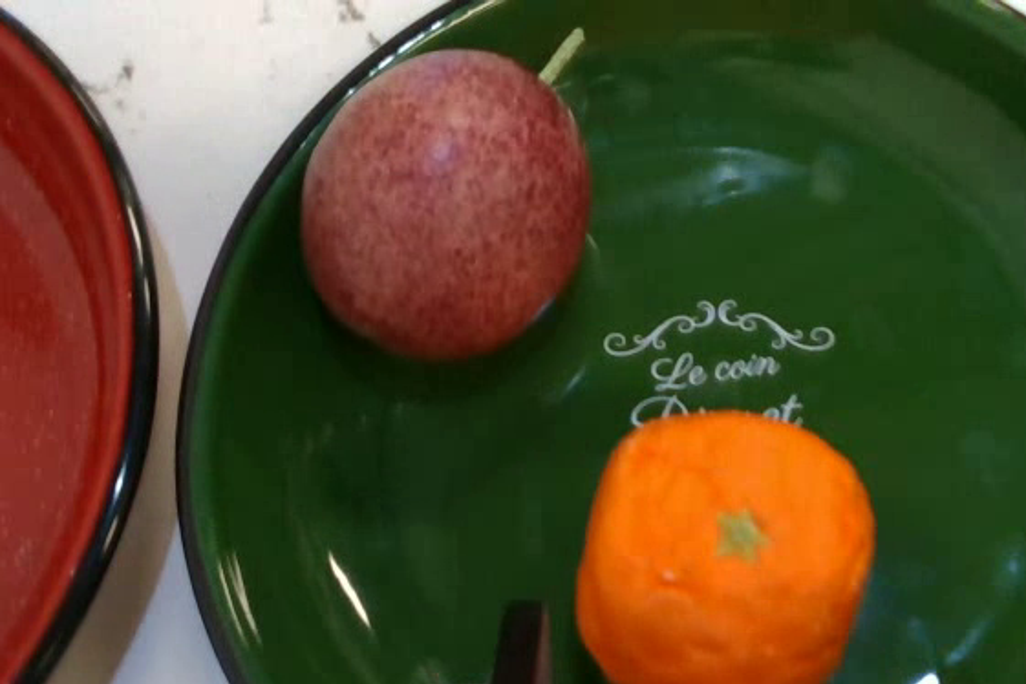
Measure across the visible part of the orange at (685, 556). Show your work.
Physical size ≈ 5.2 cm
Endpoints: (588, 529), (859, 604)
Apparent size = sqrt((859 - 588)^2 + (604 - 529)^2) = 281 px
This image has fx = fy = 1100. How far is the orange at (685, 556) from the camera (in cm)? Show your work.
Depth = focal length * physical size / apparent size = 1100 * 5.2 / 281 = 20.4 cm
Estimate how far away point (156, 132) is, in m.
0.29
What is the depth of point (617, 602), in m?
0.20
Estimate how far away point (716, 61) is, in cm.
27.2
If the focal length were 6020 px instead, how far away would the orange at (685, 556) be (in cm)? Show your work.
Depth = focal length * physical size / apparent size = 6020 * 5.2 / 281 = 111.4 cm
